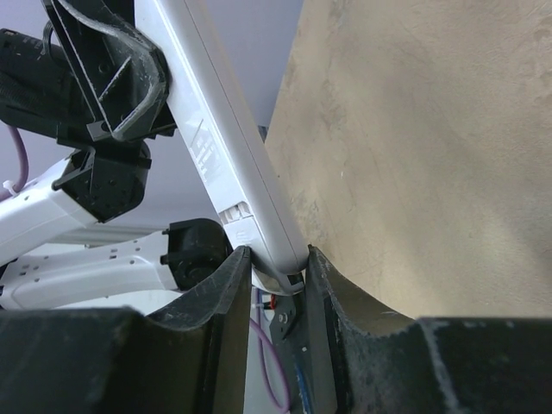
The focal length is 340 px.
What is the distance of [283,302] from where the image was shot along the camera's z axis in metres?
0.44

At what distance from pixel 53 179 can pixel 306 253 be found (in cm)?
29.4

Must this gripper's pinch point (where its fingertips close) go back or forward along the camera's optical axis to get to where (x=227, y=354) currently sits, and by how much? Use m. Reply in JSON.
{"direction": "back", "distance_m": 0.070}

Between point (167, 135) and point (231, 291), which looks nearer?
point (231, 291)

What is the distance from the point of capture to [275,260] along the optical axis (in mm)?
127

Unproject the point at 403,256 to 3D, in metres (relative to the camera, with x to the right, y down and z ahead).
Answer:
(0.087, 0.032, 0.245)

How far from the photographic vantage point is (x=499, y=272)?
0.565 ft

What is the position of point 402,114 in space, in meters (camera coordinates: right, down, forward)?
(0.090, -0.074, 0.255)

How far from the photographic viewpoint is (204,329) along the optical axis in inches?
2.45

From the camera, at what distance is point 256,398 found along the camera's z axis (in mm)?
535

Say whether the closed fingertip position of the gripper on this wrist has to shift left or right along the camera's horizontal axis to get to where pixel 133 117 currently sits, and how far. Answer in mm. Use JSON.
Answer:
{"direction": "left", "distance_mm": 74}

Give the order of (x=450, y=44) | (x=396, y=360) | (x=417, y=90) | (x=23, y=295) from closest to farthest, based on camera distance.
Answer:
(x=396, y=360) → (x=450, y=44) → (x=417, y=90) → (x=23, y=295)

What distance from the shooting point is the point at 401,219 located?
0.816 feet

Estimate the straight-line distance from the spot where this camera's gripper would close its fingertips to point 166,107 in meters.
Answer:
0.11

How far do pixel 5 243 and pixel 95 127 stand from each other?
9.07 inches

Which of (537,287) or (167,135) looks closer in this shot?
(537,287)

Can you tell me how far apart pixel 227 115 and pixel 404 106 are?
0.18m

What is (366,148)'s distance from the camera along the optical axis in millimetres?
299

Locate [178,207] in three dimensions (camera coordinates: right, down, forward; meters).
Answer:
(-0.231, -0.011, 0.753)

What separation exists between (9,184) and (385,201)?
14.03 inches

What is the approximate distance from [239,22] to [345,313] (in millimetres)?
543

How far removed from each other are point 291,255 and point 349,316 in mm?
52

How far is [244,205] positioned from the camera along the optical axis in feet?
0.43

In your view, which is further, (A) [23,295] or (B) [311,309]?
(A) [23,295]

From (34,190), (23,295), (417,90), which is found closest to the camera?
(417,90)

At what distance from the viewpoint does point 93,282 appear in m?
0.40

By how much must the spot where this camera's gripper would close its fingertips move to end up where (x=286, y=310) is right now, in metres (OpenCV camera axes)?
(0.006, 0.106, 0.278)
